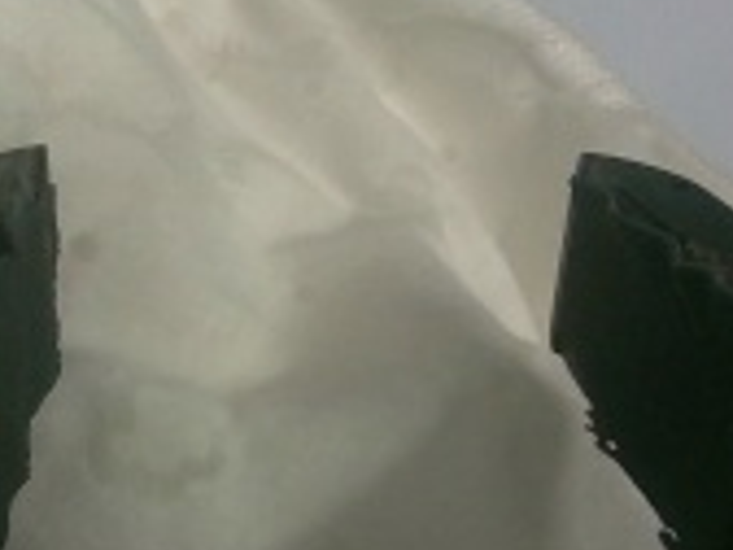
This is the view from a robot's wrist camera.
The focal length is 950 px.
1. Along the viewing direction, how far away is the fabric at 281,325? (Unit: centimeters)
13.0 cm
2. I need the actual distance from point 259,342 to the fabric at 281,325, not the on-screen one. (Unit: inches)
0.2 in
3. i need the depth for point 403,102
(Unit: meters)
0.169 m
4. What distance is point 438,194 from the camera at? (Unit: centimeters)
16.1 cm
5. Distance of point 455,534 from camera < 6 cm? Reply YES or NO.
NO
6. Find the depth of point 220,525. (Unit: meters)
0.106 m
